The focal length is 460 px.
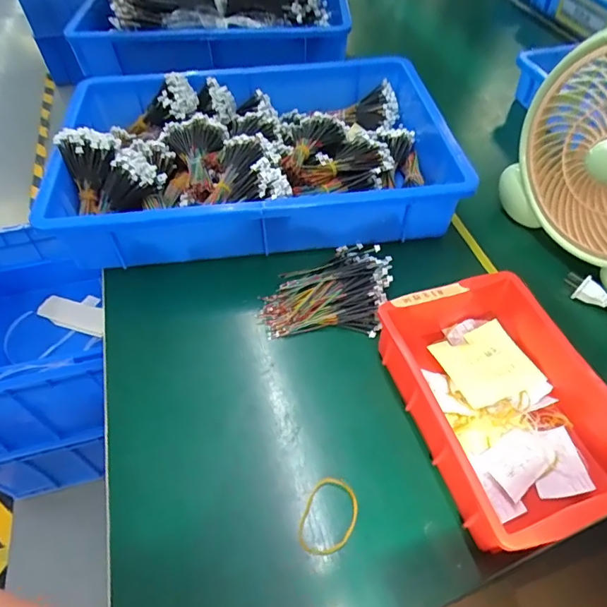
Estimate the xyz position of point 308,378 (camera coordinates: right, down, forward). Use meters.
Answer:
(0.004, 0.069, 0.422)

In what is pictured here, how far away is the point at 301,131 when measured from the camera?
0.618 meters

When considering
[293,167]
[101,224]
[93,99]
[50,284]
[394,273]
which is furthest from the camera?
[50,284]

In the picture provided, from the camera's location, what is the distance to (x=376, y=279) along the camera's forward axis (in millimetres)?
477

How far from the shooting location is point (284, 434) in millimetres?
384

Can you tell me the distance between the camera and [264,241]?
50.1 cm

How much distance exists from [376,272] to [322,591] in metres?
0.290

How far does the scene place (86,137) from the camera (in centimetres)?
49.5

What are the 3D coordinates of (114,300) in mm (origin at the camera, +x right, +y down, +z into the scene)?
(-190, -3, 465)

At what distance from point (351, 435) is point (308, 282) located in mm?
170

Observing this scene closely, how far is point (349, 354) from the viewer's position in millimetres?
435

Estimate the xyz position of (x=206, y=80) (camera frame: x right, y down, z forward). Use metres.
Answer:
(-0.137, -0.313, 0.649)

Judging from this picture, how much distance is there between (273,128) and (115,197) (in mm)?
232

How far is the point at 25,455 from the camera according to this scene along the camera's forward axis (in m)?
0.920

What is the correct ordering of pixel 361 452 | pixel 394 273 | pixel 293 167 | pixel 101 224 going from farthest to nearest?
1. pixel 293 167
2. pixel 394 273
3. pixel 101 224
4. pixel 361 452

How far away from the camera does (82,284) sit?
1054 mm

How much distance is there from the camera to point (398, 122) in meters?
0.647

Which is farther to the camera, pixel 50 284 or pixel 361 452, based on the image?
pixel 50 284

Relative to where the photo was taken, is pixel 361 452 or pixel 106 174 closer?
pixel 361 452

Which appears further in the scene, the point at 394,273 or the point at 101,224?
the point at 394,273

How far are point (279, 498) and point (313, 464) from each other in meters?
0.038

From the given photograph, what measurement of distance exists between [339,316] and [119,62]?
2.206ft

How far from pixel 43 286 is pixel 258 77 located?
71.3 centimetres
